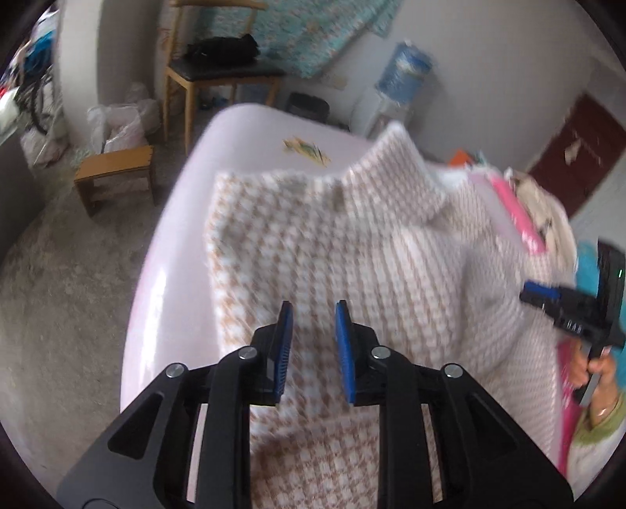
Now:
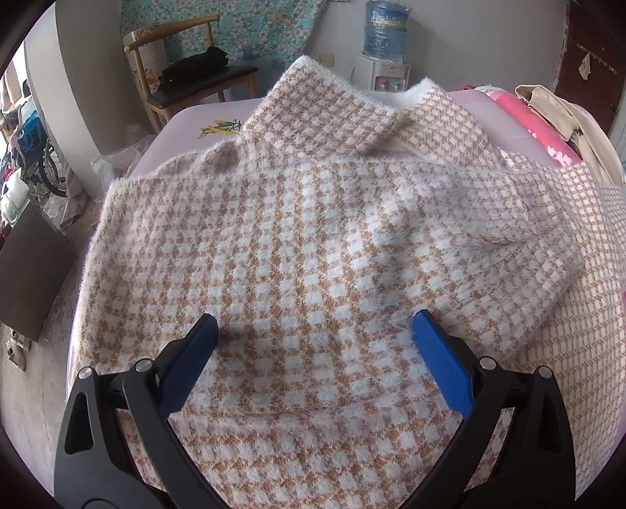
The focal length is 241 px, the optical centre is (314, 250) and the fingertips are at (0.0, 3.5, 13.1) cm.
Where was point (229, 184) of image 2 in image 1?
[358, 231]
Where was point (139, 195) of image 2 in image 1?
[277, 208]
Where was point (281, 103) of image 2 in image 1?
[384, 165]
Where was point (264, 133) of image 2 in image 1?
[368, 185]
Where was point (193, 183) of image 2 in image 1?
[329, 219]
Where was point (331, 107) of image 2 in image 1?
[411, 180]
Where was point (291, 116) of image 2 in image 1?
[388, 178]
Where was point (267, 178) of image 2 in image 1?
[382, 234]
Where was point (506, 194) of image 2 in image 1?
[497, 270]
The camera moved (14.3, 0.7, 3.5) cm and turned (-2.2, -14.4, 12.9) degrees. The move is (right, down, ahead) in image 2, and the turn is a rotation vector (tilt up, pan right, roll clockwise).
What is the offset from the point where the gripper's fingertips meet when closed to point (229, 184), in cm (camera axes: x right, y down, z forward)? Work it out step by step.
Match in image 1: (358, 231)
Lens distortion: small
Without the rotation = (358, 231) rotated by (2.2, 14.4, -12.9) degrees = (418, 202)
Parallax in x = 418 − 229 = 189 px
Pixels from centre = 418 − 314 = 104 px
Depth = (focal length × move right − pixels from centre × move ahead) / parallax = (241 × 14.3 − 104 × 3.5) / 189 = (3446.3 − 364) / 189 = 3082.3 / 189 = 16.3 cm
Right of the camera ≈ -6.2 cm
Down from the camera ≈ -4.8 cm
Offset = (right, down, depth) − fingertips = (-6.2, -4.8, 16.3) − (0.0, 3.5, 13.1) = (-6.2, -8.3, 3.2) cm
Would closing now pinch that exact spot? no
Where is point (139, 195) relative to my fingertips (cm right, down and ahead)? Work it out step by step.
Match in image 1: (277, 208)
Lens distortion: too large to triangulate
Estimated depth ≈ 14.8 cm
Right of the camera ≈ -13.7 cm
Down from the camera ≈ -4.3 cm
Offset = (right, down, depth) − fingertips = (-13.7, -4.3, 14.8) − (0.0, 3.5, 13.1) = (-13.7, -7.8, 1.7) cm
Would closing now pinch that exact spot? no
